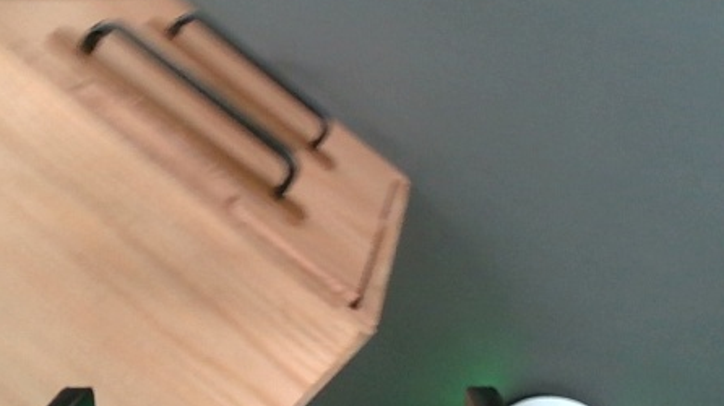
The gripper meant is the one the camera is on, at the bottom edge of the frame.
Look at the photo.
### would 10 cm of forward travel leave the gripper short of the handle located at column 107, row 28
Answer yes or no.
yes

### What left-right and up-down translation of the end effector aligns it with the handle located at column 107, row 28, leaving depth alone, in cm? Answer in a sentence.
The lateral and vertical move bringing the gripper in line with the handle located at column 107, row 28 is 12.4 cm left and 12.1 cm up.

